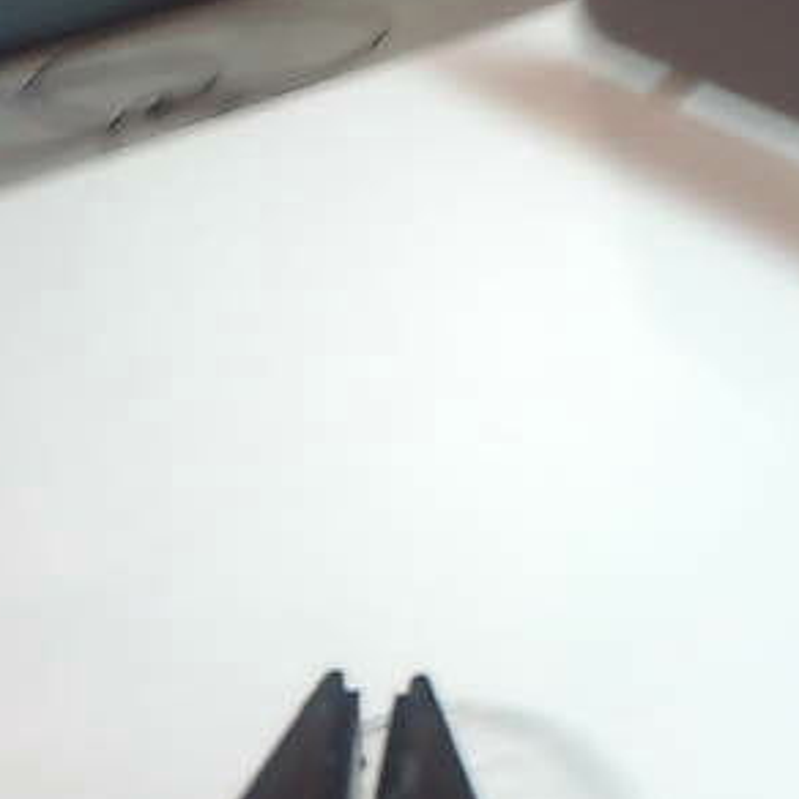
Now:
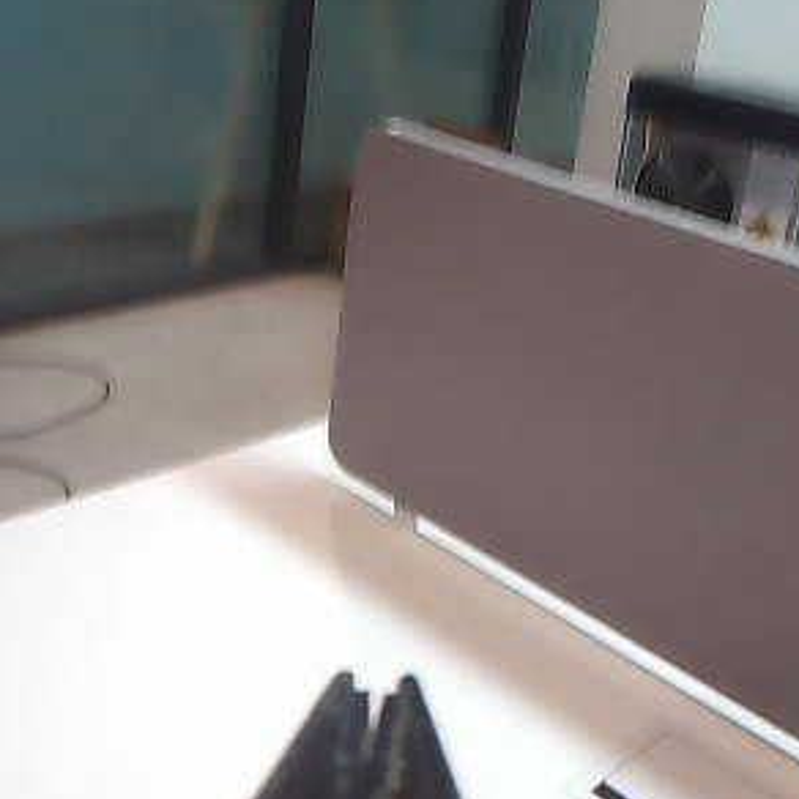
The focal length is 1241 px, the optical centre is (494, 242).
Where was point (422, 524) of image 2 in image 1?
[689, 100]
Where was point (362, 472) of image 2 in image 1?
[621, 39]
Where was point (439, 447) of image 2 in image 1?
[709, 0]
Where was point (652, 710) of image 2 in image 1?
out of view
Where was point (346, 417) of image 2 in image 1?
out of view
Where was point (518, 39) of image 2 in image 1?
out of view
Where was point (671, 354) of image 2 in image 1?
out of view
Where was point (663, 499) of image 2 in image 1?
out of view
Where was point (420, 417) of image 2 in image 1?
out of view
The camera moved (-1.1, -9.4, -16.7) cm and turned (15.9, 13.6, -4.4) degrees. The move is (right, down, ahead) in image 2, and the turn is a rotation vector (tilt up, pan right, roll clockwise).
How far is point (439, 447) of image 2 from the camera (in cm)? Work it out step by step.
Match in image 1: (709, 0)
Lens distortion: small
With the camera's turn undone = (709, 0) rotated by (-15.9, -13.6, 4.4) degrees = (414, 355)
Parallax in y = 355 - 447 = -92 px
Pixels from centre = 355 - 242 = 113 px
Depth = (focal length * move down - pixels from centre * move ahead) / parallax = (1241 * (-9.4) - 113 * (-16.7)) / (-92) = (-11665.4 - (-1887.1)) / (-92) = -9778.3 / (-92) = 106.3 cm
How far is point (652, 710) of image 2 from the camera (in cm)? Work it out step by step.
Match in image 1: out of view, so can't triangulate
Depth by eye: about 90.4 cm
